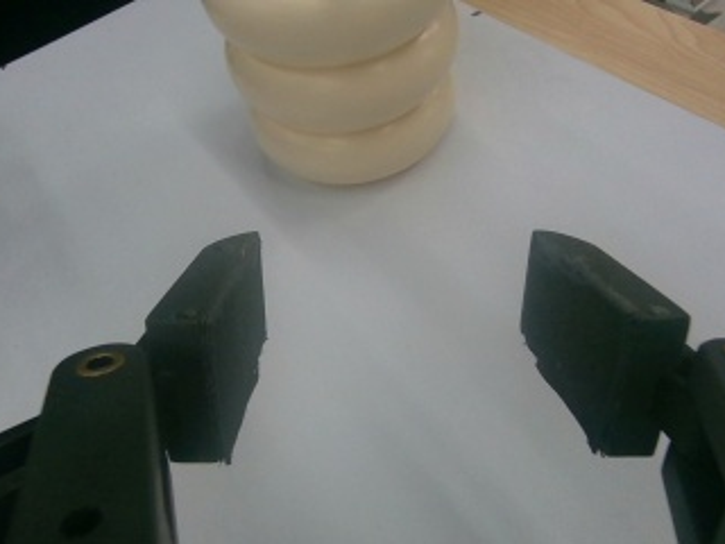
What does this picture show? A dark two-fingered gripper is held open over a white surface, with a cream-coloured, ridged object standing just beyond it.
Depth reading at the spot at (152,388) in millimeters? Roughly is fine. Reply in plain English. Looking through the camera, the spot at (152,388) is about 67 millimetres away.
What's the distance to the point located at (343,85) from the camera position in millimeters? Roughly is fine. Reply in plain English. From the lens, the point located at (343,85) is about 187 millimetres away.
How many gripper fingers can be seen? Two
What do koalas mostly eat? Koalas mostly eat eucalyptus leaves.
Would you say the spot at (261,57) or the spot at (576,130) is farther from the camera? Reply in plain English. Looking at the spot at (261,57) and the spot at (576,130), the one further back is the spot at (576,130).
